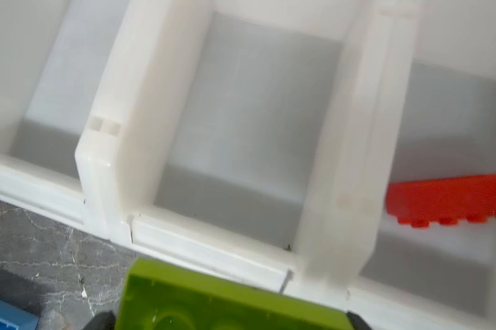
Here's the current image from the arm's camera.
Operator: Should an alarm that triggers when the red brick at (458, 196) is right of the gripper in the camera view stay silent?
Robot: No.
Operator: Would choosing the lime green brick at (226, 329) be an error if the request was for whichever of the lime green brick at (226, 329) and the red brick at (458, 196) is further left in the image?
Robot: No.
